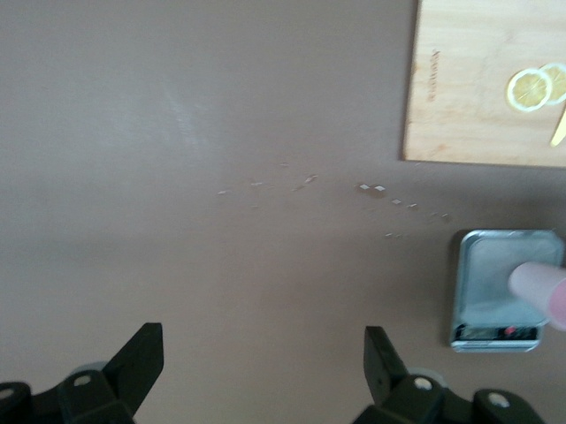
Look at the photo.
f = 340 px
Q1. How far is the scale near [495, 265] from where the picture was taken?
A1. In camera coordinates, the scale near [495, 265] has a depth of 51.0 cm.

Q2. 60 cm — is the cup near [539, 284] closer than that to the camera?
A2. yes

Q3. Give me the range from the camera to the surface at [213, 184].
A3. The camera is separated from the surface at [213, 184] by 51.6 cm.

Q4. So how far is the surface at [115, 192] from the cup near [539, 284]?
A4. The Euclidean distance from the surface at [115, 192] to the cup near [539, 284] measures 61.2 cm.

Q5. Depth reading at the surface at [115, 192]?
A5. Along the camera's viewing axis, the surface at [115, 192] is 51.3 cm out.

